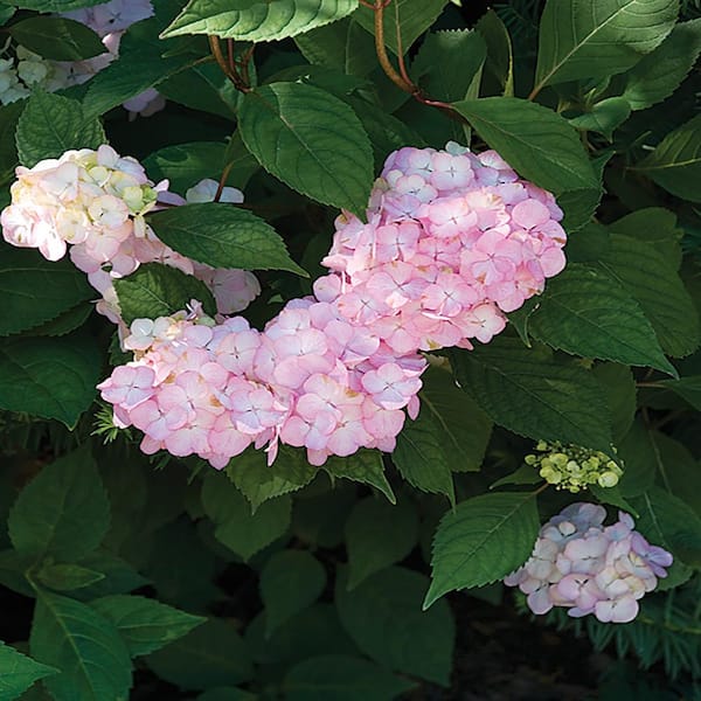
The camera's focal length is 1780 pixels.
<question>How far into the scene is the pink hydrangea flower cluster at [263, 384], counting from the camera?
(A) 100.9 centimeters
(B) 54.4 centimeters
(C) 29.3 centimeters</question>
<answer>(A) 100.9 centimeters</answer>
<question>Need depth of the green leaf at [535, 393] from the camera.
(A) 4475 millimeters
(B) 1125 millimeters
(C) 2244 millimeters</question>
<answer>(B) 1125 millimeters</answer>
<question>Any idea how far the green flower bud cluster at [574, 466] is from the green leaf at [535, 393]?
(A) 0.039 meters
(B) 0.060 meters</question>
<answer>(B) 0.060 meters</answer>
